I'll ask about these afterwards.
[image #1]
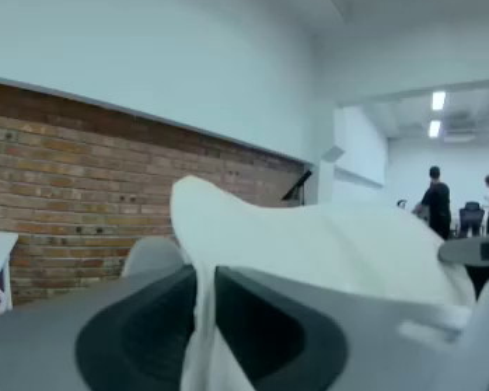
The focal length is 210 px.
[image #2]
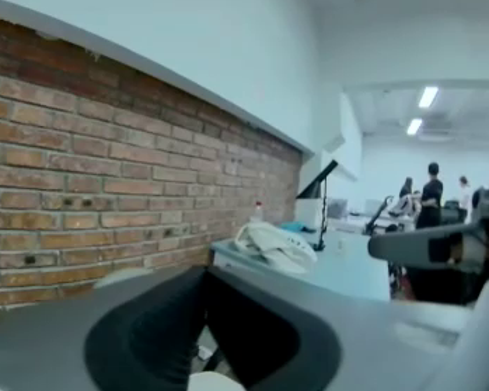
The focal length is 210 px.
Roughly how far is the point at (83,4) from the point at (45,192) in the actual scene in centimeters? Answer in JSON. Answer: {"value_cm": 50.9}
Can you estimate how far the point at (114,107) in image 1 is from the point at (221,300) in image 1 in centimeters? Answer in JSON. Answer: {"value_cm": 102.6}
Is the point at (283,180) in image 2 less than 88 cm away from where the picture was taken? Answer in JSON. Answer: {"value": false}
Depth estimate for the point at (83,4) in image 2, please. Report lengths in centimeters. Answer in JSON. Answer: {"value_cm": 28.1}
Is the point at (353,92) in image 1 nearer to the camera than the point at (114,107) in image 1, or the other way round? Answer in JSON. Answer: {"value": "point at (114,107) in image 1"}
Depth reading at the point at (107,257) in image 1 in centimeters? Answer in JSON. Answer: {"value_cm": 96.1}
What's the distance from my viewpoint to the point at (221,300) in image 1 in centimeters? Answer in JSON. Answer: {"value_cm": 11.1}
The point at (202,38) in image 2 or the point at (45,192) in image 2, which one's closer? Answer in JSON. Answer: {"value": "point at (45,192) in image 2"}
